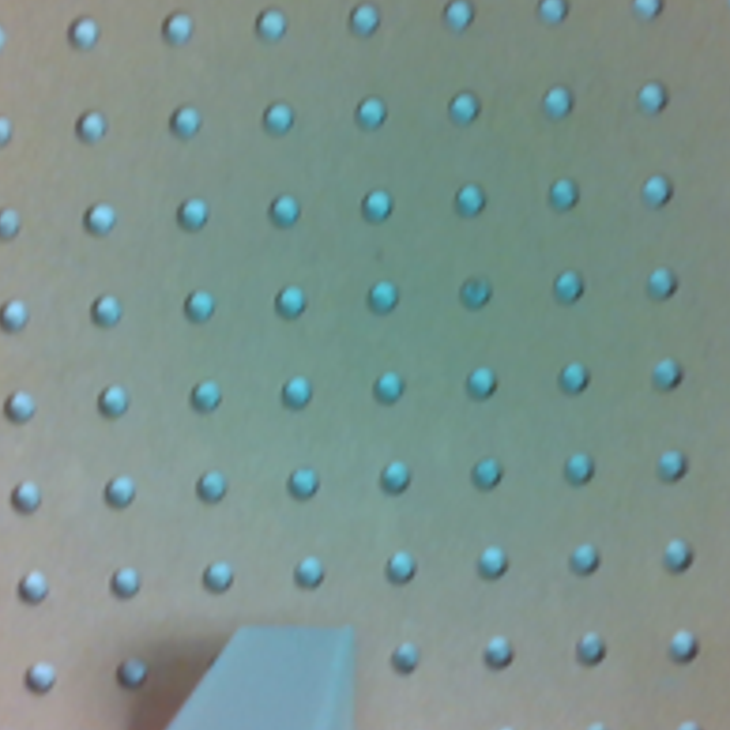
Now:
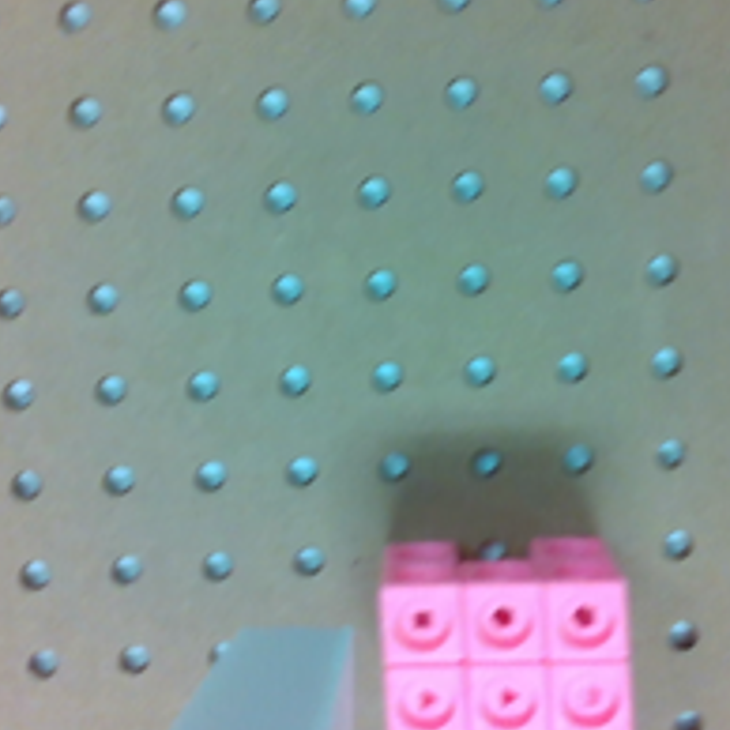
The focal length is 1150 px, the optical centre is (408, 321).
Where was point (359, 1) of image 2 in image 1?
[101, 217]
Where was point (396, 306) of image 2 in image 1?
[136, 513]
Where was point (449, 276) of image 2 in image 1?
[189, 484]
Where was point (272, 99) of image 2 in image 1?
[15, 310]
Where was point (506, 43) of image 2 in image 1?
[242, 259]
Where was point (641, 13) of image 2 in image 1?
[371, 233]
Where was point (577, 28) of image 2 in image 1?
[311, 246]
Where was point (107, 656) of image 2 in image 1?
out of view
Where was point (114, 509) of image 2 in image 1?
out of view
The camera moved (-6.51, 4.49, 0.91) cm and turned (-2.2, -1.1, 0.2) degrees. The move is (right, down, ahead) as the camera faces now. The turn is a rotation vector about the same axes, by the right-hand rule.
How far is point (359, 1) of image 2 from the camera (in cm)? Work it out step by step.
Same point in image 1: (101, 217)
Lens distortion: small
Without the rotation = (101, 217) rotated by (2.2, 1.1, -0.2) degrees = (123, 174)
Disparity in x = 123 - 359 = -236 px
Pixels from centre = 123 - 408 = -285 px
Depth = (focal length * move right - pixels from centre * move ahead) / disparity = (1150 * (-6.51) - (-285) * 0.91) / (-236) = (-7486.5 - (-259.35)) / (-236) = -7227.15 / (-236) = 30.6 cm
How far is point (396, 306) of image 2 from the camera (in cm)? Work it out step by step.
Same point in image 1: (136, 513)
Lens distortion: small
Without the rotation = (136, 513) rotated by (2.2, 1.1, -0.2) degrees = (161, 468)
Disparity in x = 161 - 396 = -235 px
Pixels from centre = 161 - 408 = -247 px
Depth = (focal length * move right - pixels from centre * move ahead) / disparity = (1150 * (-6.51) - (-247) * 0.91) / (-235) = (-7486.5 - (-224.77)) / (-235) = -7261.73 / (-235) = 30.9 cm
